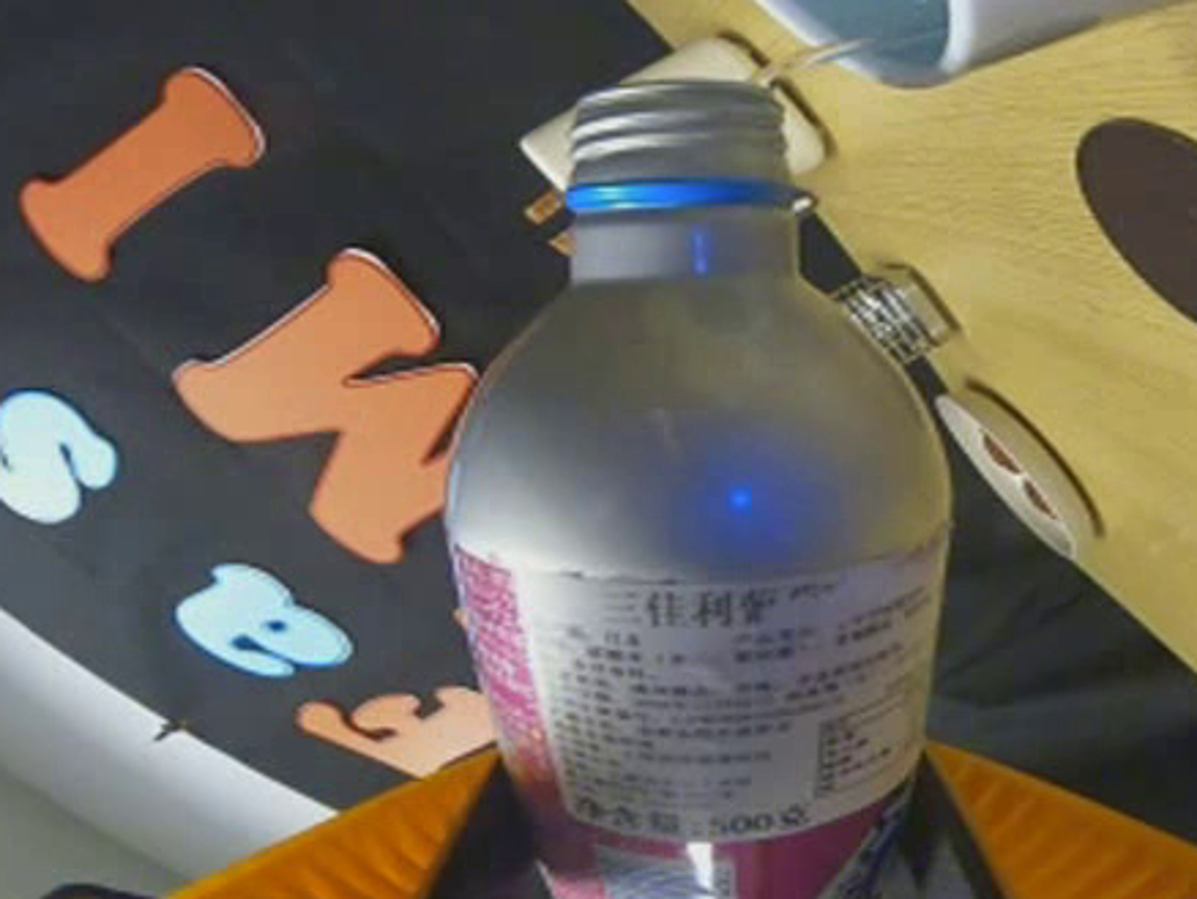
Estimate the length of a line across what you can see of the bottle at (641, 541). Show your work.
True span ≈ 5.7 cm
Opposite edges: (449, 541), (946, 541)
Apparent span = 946 − 449 = 497 px
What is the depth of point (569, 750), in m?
0.102
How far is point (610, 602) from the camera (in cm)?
9.1
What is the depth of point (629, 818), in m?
0.103
